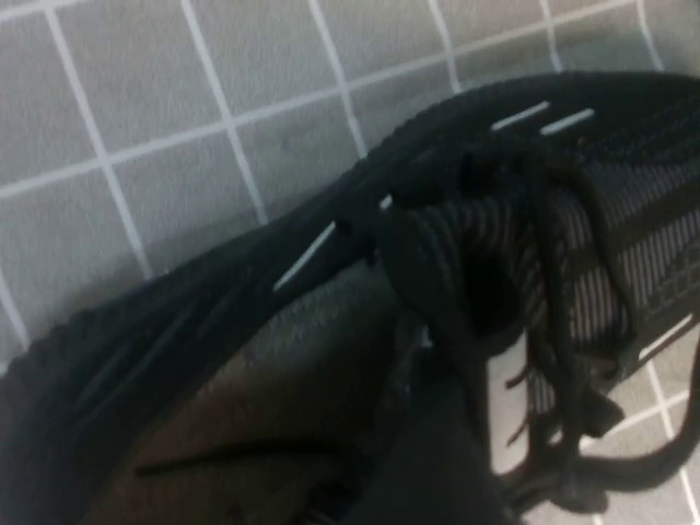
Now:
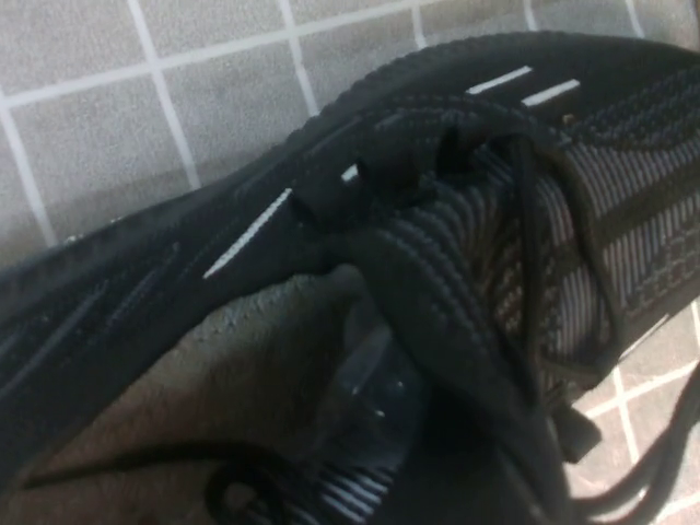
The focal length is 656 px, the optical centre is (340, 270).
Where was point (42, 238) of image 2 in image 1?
[141, 273]
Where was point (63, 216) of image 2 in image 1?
[158, 253]
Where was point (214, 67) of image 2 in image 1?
[279, 121]
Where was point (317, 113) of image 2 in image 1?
[365, 155]
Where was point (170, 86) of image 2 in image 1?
[242, 140]
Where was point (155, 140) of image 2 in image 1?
[231, 186]
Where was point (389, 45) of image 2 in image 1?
[429, 92]
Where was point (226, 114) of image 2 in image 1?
[290, 160]
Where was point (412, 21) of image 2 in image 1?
[448, 71]
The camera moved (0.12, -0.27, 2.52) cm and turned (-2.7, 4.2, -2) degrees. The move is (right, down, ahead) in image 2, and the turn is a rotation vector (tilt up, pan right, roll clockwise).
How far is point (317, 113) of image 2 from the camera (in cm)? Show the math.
Same point in image 1: (365, 155)
Lens distortion: small
With the camera's turn undone = (365, 155) rotated by (2.7, -4.2, 2) degrees = (321, 123)
Parallax in y = 123 - 113 = 10 px
Pixels from centre = 123 - 270 = -147 px
Depth = (focal length × move down - pixels from centre × move ahead) / parallax = (656 × (-0.27) - (-147) × 2.52) / 10 = (-177.12 - (-370.44)) / 10 = 193.32 / 10 = 19.3 cm
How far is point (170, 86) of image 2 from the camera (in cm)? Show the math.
Same point in image 1: (242, 140)
Lens distortion: small
With the camera's turn undone = (242, 140) rotated by (2.7, -4.2, 2) degrees = (196, 101)
Parallax in x = 196 - 170 = 26 px
Pixels from centre = 196 - 340 = -144 px
Depth = (focal length × move right - pixels from centre × move ahead) / parallax = (656 × 0.12 - (-144) × 2.52) / 26 = (78.72 - (-362.88)) / 26 = 441.6 / 26 = 17.0 cm
